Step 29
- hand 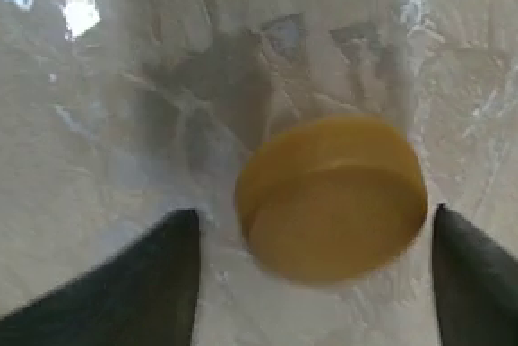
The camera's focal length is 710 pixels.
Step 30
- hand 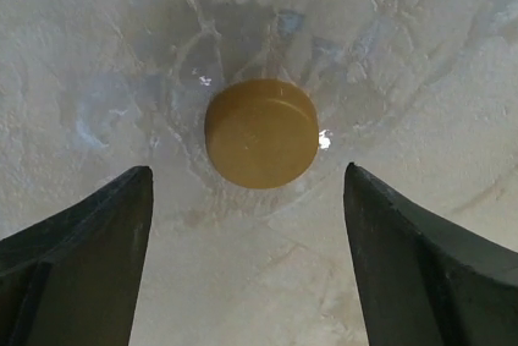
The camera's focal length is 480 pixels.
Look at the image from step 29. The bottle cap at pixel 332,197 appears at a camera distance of 5 inches.
